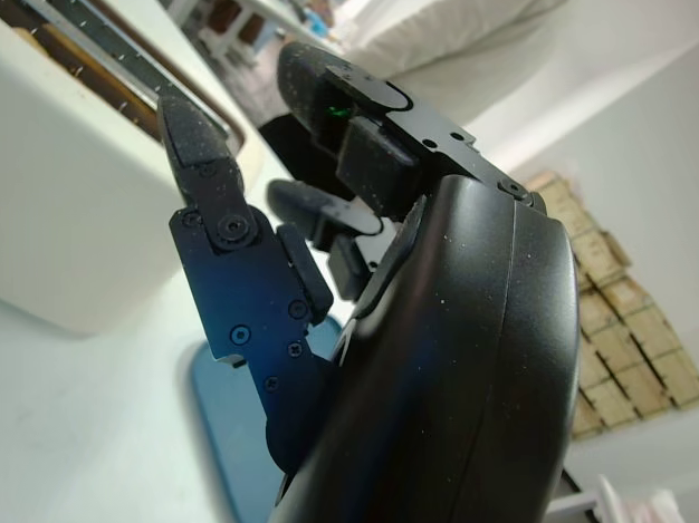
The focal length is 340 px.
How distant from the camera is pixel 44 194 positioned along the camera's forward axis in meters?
0.15

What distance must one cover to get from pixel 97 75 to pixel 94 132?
6.4cm

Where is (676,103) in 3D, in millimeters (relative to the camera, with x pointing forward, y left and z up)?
(2210, -2182, 1059)

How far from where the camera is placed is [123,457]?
20.8cm

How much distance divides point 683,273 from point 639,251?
0.33 meters

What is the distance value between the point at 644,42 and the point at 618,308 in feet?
6.38

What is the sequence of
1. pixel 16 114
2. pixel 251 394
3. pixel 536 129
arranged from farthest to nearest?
pixel 536 129, pixel 251 394, pixel 16 114

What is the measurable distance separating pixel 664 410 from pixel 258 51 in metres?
4.72

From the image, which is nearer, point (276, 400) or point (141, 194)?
point (276, 400)

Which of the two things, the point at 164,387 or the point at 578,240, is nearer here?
the point at 164,387

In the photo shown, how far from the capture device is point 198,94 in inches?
8.60

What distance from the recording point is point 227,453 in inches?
10.24

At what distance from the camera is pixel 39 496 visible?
0.549 feet

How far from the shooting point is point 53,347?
21.1 cm

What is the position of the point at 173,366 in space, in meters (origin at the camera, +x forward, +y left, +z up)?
(0.268, 0.142, -0.084)

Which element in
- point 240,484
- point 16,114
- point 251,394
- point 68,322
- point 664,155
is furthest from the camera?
point 664,155

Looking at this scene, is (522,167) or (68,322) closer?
(68,322)

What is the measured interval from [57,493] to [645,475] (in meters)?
4.14

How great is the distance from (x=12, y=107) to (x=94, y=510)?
0.21 meters

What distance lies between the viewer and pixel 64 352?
8.44 inches

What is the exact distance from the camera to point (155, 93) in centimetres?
20.2

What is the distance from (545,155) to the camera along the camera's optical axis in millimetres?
2569

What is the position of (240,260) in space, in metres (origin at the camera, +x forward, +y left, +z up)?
(0.076, 0.025, 0.000)
